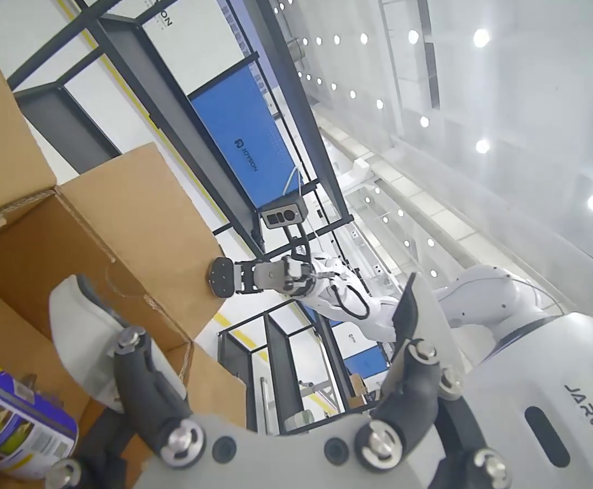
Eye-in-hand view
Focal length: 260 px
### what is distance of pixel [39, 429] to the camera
It's 18.6 cm away.

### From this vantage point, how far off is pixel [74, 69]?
Pixel [74, 69] sits about 79.3 cm away.

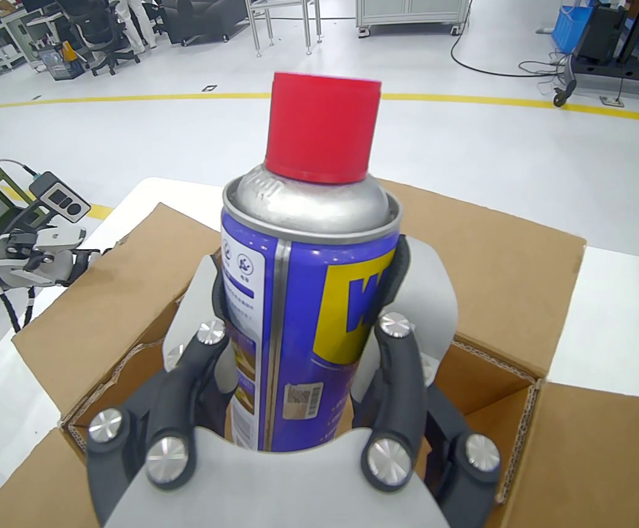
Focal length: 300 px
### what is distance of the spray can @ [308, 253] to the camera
It's 8.3 cm away.

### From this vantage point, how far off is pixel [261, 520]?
Pixel [261, 520] sits about 4.9 cm away.

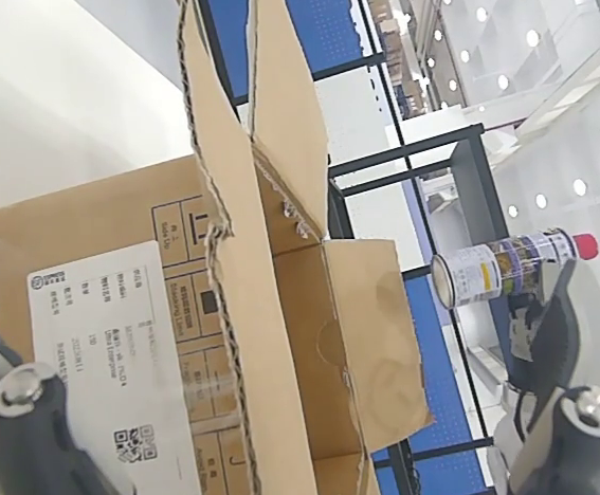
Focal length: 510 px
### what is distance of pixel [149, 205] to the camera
It's 24.6 cm away.

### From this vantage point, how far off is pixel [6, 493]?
Pixel [6, 493] sits about 7.3 cm away.

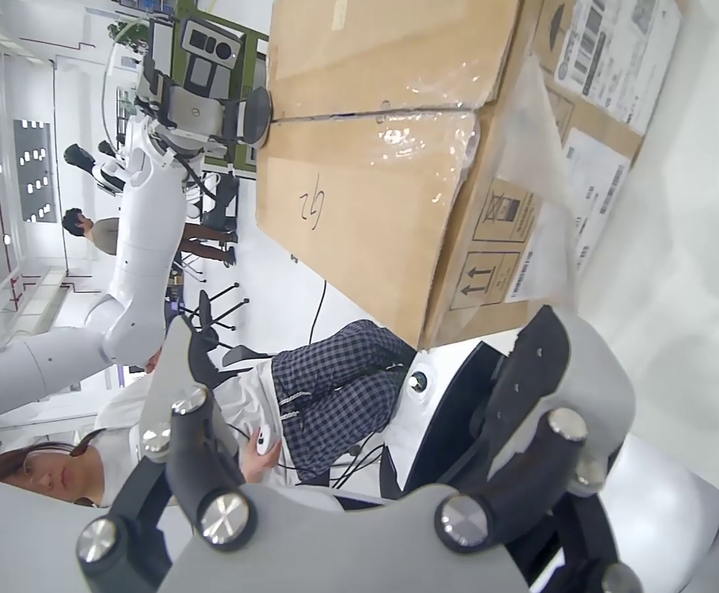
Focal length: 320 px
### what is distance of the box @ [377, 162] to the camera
It's 18.5 cm away.

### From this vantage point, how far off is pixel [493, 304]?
Pixel [493, 304] sits about 18.4 cm away.

